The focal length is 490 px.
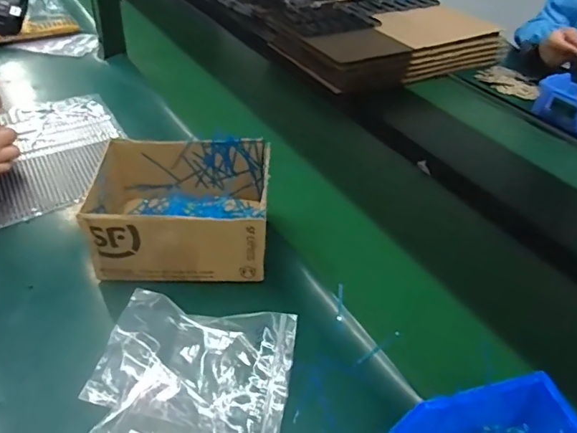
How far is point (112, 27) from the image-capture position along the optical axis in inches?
39.88

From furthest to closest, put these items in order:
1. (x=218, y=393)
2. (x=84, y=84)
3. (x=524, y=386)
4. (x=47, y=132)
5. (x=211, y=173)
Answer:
(x=84, y=84), (x=47, y=132), (x=211, y=173), (x=218, y=393), (x=524, y=386)

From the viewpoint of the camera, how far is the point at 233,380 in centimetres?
46.6

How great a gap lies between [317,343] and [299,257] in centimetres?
11.7

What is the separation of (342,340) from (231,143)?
0.894 ft

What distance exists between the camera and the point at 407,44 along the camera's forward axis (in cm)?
107.8

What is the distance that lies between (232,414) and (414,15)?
3.578ft

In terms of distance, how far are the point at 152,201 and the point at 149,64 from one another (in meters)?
0.549

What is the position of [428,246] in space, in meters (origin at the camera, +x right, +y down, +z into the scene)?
(0.302, 0.064, 1.057)

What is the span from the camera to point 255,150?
628mm

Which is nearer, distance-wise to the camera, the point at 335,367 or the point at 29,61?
the point at 335,367

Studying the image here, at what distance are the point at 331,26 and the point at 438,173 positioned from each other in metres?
0.416

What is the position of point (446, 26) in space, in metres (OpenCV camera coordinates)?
(0.372, -0.446, 1.150)

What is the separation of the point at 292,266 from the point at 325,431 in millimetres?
199

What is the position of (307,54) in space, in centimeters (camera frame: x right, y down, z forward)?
(4.2, -35.2, 106.6)

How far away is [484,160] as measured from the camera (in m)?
1.074

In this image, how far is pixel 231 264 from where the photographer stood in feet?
1.853

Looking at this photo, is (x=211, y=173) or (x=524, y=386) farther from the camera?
(x=211, y=173)

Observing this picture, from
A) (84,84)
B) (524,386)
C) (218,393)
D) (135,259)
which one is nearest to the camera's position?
(524,386)

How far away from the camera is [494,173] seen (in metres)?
1.056

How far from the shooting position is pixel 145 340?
0.494 meters

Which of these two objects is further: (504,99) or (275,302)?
(504,99)

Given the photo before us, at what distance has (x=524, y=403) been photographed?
42.8cm
